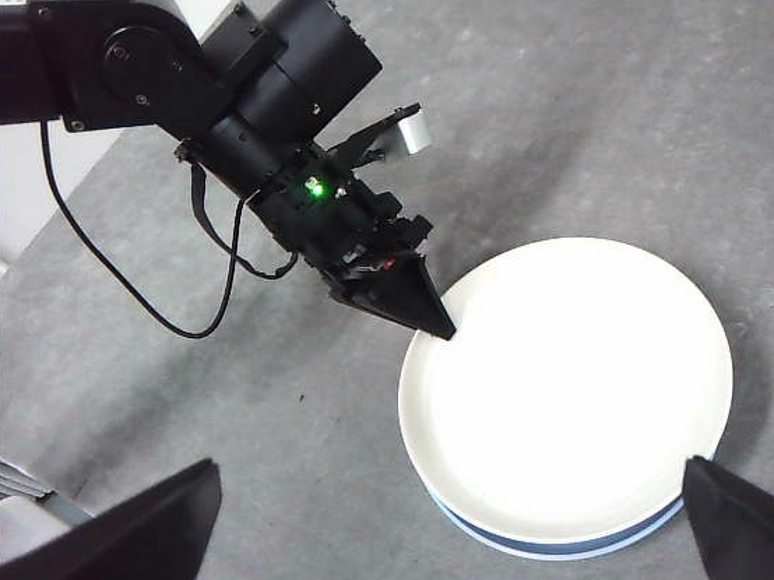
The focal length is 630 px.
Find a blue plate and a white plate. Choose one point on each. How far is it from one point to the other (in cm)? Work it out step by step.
Blue plate: pixel (555, 549), depth ~ 35.7 cm
White plate: pixel (566, 385), depth ~ 40.9 cm
Offset in the image plane ~ 9.0 cm
Depth offset = 40.9 - 35.7 = 5.2 cm
Total distance = sqrt(offset in the image plane**2 + depth offset**2) = sqrt(9.0**2 + 5.2**2) = 10.4 cm
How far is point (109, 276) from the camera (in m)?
0.666
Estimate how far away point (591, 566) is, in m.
0.367
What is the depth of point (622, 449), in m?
0.378
